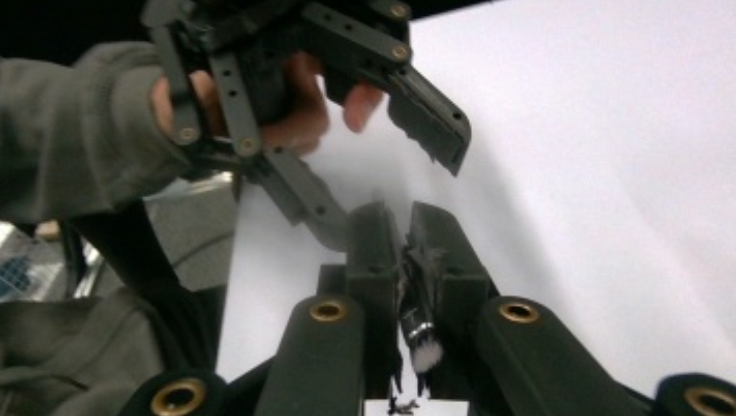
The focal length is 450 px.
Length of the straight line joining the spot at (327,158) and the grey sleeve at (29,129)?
19.8 cm

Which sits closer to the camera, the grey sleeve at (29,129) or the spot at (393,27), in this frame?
the spot at (393,27)

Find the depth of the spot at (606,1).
41.5 cm

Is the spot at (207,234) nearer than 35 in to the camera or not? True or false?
false

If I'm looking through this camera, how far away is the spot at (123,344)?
30.2 cm

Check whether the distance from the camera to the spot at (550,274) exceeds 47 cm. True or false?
false

